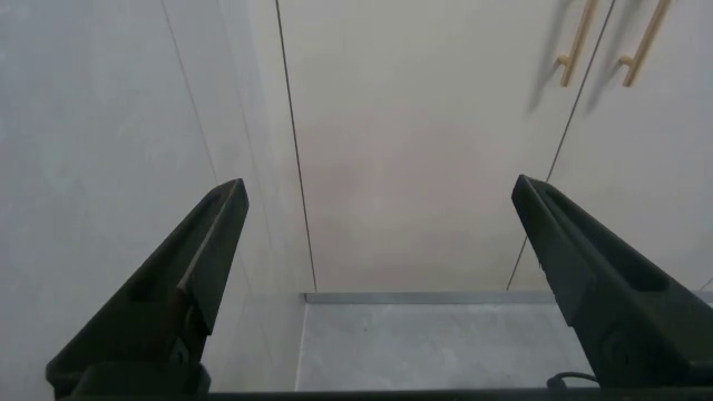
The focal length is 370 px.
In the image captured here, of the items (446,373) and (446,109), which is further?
(446,373)

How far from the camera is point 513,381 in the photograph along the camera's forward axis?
0.728m

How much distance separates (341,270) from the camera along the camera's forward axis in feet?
2.272

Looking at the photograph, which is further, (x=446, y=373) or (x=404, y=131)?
(x=446, y=373)

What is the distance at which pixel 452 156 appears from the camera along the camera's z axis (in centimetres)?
53.4

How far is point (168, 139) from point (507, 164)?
464mm

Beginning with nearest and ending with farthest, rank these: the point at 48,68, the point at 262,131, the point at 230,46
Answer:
1. the point at 48,68
2. the point at 230,46
3. the point at 262,131

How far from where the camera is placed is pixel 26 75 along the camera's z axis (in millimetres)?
142

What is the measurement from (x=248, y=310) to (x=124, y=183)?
25.9 cm

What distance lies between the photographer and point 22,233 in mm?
143

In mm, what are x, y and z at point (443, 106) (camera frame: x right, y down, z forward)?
(117, -132, 485)

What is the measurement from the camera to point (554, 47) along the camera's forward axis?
0.439 meters

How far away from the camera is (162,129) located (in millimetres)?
234

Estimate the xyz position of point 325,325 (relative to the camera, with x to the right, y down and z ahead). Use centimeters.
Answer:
(-7.1, 27.2, 80.9)

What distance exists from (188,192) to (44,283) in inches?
5.00

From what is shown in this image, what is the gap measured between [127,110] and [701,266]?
3.029 feet

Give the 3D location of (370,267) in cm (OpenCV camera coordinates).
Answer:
(2.5, 12.0, 68.8)

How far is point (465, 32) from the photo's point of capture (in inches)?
16.84

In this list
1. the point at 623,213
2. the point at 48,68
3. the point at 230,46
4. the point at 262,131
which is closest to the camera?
the point at 48,68

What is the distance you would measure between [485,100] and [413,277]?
1.203ft

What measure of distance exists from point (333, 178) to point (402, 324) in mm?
430

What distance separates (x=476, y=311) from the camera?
0.837m
